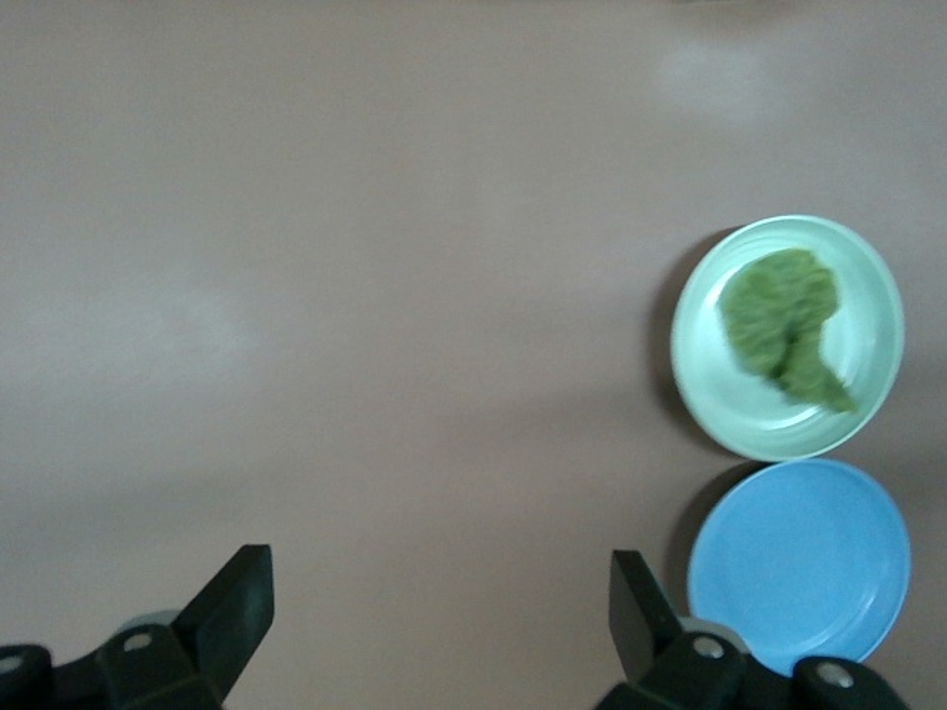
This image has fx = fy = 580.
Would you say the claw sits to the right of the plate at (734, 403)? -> nope
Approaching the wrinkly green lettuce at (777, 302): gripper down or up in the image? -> up
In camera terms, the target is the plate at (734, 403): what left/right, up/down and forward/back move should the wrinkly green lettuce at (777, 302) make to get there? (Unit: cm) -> left 3.0, then down 8.3, then forward 1.1
